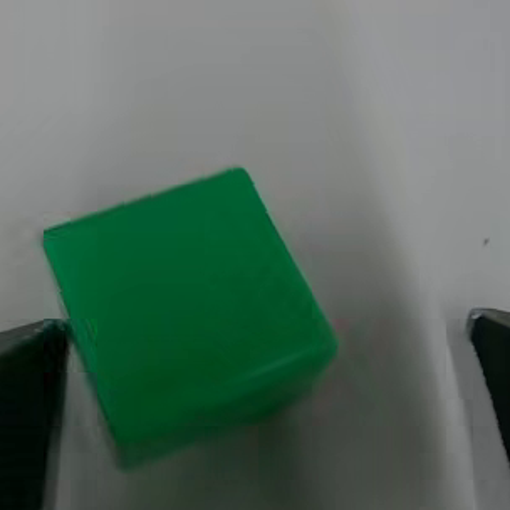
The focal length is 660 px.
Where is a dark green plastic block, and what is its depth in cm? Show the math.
Location: (198, 326)
Edges: (81, 350), (297, 272)
Size in the image = sqrt((297 - 81)^2 + (350 - 272)^2) = 230 px
Real size ≈ 3.1 cm
Distance = focal length * real size / size in the image = 660 * 3.1 / 230 = 8.9 cm
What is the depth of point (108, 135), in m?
0.129
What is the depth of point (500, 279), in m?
0.120
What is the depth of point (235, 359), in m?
0.085
